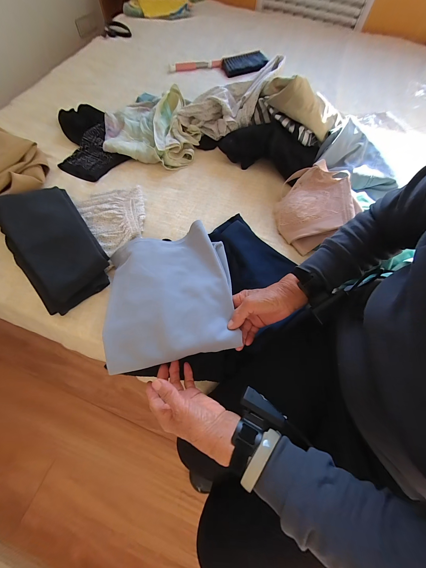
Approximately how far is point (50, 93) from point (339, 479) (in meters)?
1.181

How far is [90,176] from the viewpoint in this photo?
2.080ft

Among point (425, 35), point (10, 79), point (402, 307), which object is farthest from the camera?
point (10, 79)

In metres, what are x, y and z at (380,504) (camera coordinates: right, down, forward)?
(0.181, 0.238, 0.236)

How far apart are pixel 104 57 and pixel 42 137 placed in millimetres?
425

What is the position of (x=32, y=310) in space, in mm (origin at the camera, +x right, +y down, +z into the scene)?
(-411, 61, 496)

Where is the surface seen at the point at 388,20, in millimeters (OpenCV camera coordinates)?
(740, -1111, 919)

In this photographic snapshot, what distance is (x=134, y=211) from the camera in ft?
1.904

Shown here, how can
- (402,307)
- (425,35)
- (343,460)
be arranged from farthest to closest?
(425,35)
(343,460)
(402,307)

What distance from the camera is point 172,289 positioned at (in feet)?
1.462

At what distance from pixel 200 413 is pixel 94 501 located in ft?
2.520

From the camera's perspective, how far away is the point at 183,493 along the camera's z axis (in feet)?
2.474

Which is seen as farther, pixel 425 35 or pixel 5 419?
pixel 425 35

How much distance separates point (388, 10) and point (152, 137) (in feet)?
3.622

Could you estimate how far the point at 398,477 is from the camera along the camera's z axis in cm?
32.0

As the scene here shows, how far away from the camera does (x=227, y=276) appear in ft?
1.486

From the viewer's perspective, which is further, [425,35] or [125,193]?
[425,35]

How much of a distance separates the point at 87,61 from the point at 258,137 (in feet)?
2.307

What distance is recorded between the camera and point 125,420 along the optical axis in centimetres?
82.4

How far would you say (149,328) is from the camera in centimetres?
40.1

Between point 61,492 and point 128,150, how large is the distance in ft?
3.700

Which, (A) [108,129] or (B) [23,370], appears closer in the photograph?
(A) [108,129]

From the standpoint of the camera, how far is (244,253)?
54.9 centimetres
